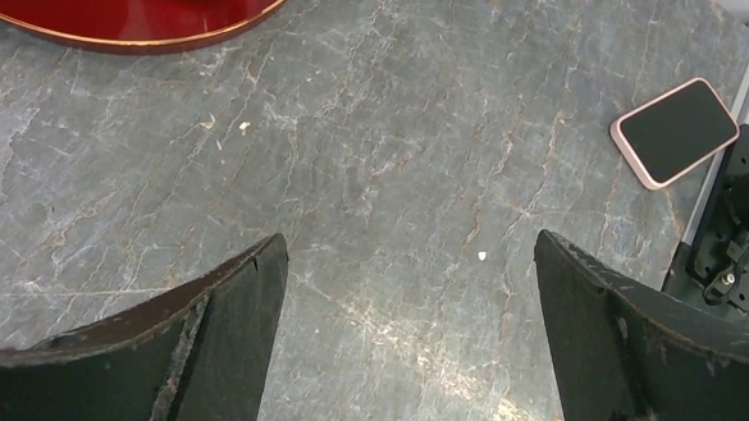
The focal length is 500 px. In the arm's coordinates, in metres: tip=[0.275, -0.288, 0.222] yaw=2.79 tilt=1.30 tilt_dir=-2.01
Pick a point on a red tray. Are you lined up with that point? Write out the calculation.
Red tray: at (97, 7)
Going straight down, the gripper lands at: (329, 331)
Gap right in the picture ≈ -0.180 m
Gap up in the picture ≈ 0.216 m
Picture right, in the arm's axes = (cos(yaw), sin(yaw)) = (cos(2.79), sin(2.79)) = (-0.939, 0.344)
Picture up, in the arm's axes = (-sin(yaw), cos(yaw)) = (-0.344, -0.939)
Move = gap right × picture right + gap up × picture up = -0.180 × (-0.939, 0.344) + 0.216 × (-0.344, -0.939) = (0.095, -0.265) m
Target = tip + move = (0.275, -0.288) + (0.095, -0.265) = (0.370, -0.553) m
Length of the move = √(0.095² + (-0.265)²) = 0.282 m
Lined up (within 0.02 m)? 0.282 ≥ 0.02, so no
